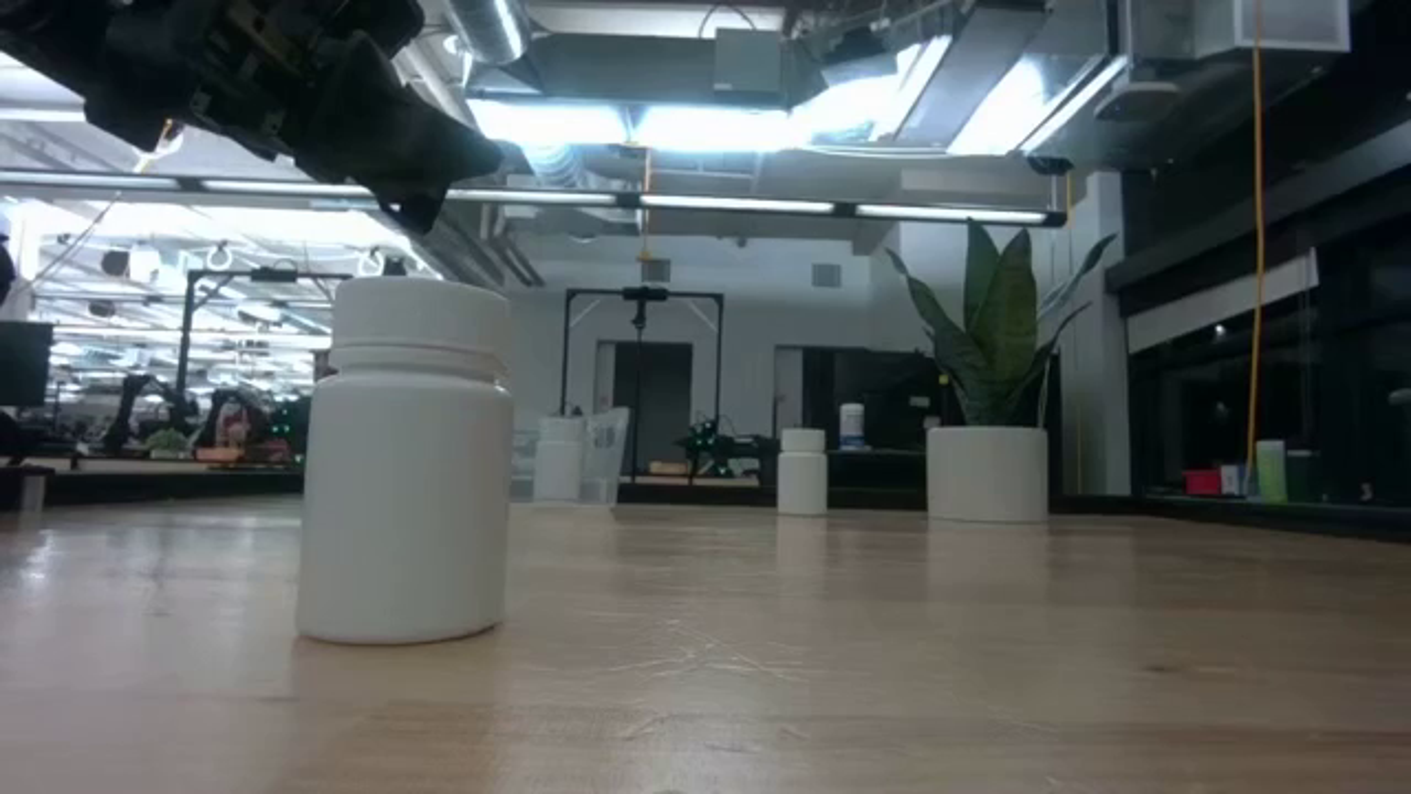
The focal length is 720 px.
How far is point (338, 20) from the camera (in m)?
0.36
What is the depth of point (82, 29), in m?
0.36
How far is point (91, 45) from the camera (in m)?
0.37
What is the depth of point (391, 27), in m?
0.38
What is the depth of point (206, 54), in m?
0.27
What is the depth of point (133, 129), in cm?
38.2
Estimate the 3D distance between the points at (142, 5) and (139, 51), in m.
0.03
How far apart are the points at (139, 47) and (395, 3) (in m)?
0.12
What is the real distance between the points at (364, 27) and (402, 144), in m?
0.08
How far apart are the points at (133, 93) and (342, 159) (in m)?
0.13
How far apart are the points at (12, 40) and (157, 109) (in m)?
0.07
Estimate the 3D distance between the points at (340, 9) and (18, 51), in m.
0.16
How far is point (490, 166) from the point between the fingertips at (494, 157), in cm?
0.5
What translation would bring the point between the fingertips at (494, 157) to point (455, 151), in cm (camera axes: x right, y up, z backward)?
-1.7, 0.1, 0.8
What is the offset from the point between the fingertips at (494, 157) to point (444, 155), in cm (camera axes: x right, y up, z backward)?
-2.2, -0.2, 0.8
